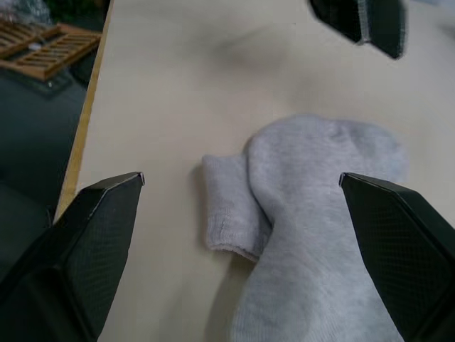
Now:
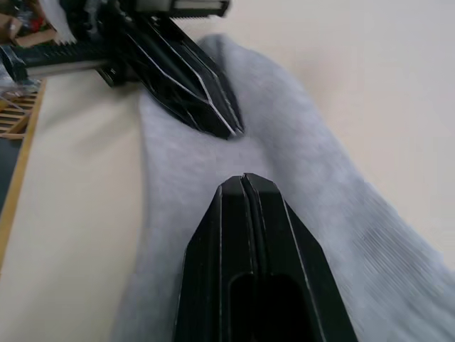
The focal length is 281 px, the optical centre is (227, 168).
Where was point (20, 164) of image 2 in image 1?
[83, 131]
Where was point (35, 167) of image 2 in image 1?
[94, 136]
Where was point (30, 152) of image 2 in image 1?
[91, 123]
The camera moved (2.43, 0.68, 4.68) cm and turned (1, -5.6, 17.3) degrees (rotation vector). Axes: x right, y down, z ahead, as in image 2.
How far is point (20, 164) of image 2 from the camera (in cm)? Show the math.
Same point in image 1: (83, 131)
Lens distortion: small
Corrected for the turn = (83, 131) rotated by (-1, 5.6, -17.3) degrees = (112, 176)
Shift in x = 112 - 20 = 92 px
Pixels from centre = 112 - 227 = -115 px
Depth = (focal length * move right - pixels from centre * move ahead) / shift = (281 * 2.43 - (-115) * 4.68) / 92 = (682.83 - (-538.2)) / 92 = 1221.03 / 92 = 13.3 cm
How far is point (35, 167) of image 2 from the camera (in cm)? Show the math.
Same point in image 1: (94, 136)
Lens distortion: small
Corrected for the turn = (94, 136) rotated by (-1, 5.6, -17.3) degrees = (123, 177)
Shift in x = 123 - 35 = 88 px
Pixels from centre = 123 - 227 = -104 px
Depth = (focal length * move right - pixels from centre * move ahead) / shift = (281 * 2.43 - (-104) * 4.68) / 88 = (682.83 - (-486.72)) / 88 = 1169.55 / 88 = 13.3 cm
